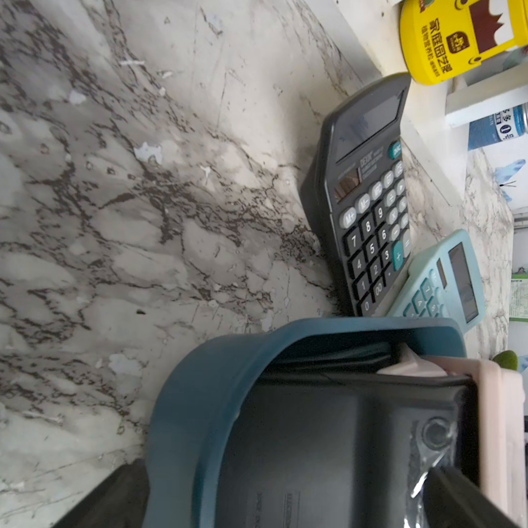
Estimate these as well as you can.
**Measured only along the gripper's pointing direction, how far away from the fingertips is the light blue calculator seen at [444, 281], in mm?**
233 millimeters

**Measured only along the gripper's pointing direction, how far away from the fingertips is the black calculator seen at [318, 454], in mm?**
23 millimeters

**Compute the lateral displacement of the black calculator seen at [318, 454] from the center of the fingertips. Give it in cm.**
1.3 centimeters right

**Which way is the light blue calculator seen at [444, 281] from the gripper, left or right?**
Right

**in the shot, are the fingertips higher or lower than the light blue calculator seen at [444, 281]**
Lower

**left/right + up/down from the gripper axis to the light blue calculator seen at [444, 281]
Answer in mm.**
158 millimeters right, 46 millimeters down

